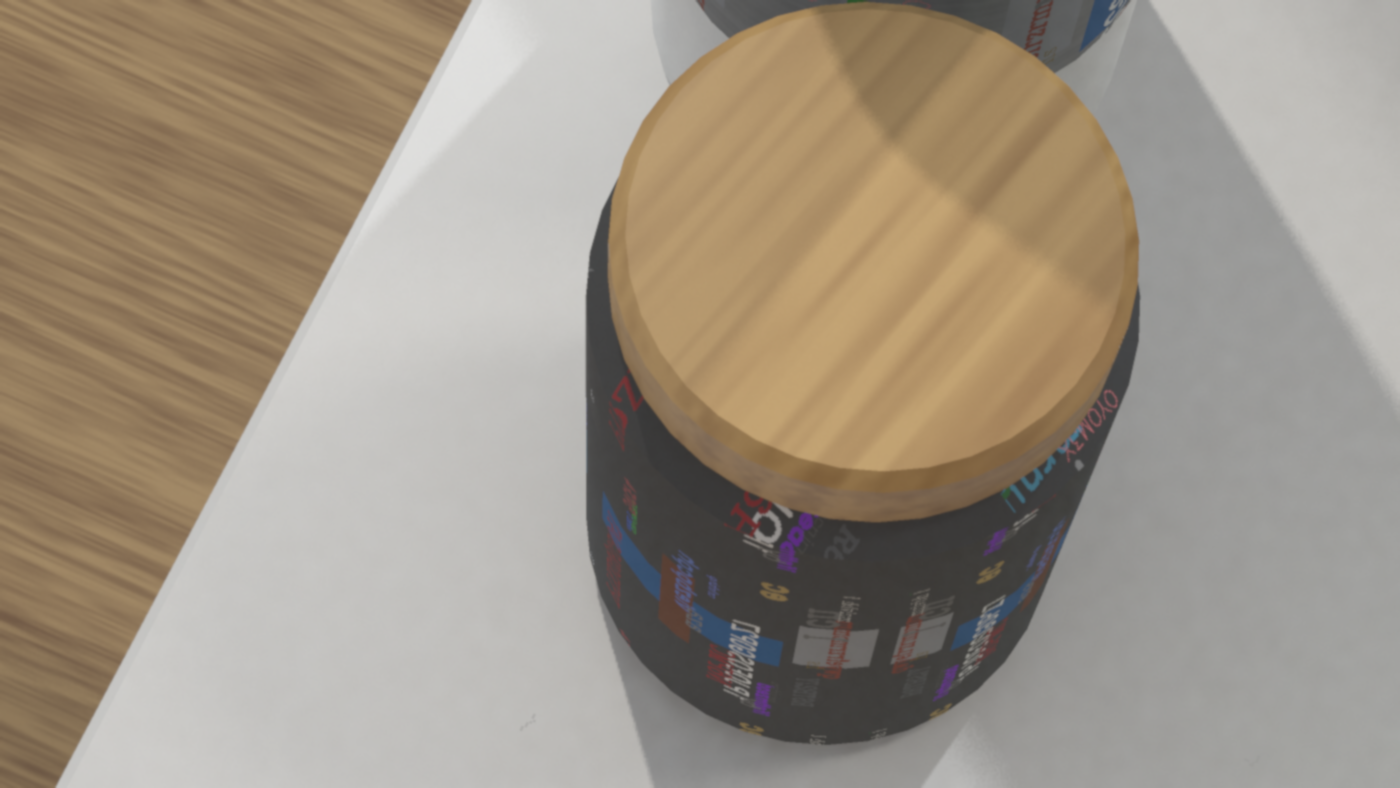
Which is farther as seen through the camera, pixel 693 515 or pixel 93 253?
pixel 93 253

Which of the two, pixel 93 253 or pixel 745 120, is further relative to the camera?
pixel 93 253

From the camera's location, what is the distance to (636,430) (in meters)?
0.431

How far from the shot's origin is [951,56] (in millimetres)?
429

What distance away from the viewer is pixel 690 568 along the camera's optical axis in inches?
17.84

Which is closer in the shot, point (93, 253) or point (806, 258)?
point (806, 258)

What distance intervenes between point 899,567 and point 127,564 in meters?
0.866

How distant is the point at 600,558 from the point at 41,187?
85.3cm

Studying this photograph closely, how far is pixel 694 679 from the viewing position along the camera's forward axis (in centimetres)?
49.8

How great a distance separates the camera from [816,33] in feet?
1.409

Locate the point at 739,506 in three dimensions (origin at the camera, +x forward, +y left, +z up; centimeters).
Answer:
(42.7, -0.5, -1.4)

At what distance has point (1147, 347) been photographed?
53.9 centimetres

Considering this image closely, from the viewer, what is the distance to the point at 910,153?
1.392 feet

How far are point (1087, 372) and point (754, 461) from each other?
4.1cm

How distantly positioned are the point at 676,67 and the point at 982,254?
0.438 feet

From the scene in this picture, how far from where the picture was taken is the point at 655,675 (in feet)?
1.680

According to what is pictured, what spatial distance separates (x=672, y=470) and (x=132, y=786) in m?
0.124

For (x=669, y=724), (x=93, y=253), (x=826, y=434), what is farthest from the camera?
(x=93, y=253)

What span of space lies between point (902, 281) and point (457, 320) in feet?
0.441

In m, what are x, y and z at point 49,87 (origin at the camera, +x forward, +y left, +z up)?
(1.329, 0.248, 0.117)

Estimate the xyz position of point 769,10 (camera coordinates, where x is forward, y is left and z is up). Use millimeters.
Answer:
(493, -10, 54)

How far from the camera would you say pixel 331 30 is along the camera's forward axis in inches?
52.78

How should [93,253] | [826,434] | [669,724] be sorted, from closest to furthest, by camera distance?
[826,434]
[669,724]
[93,253]
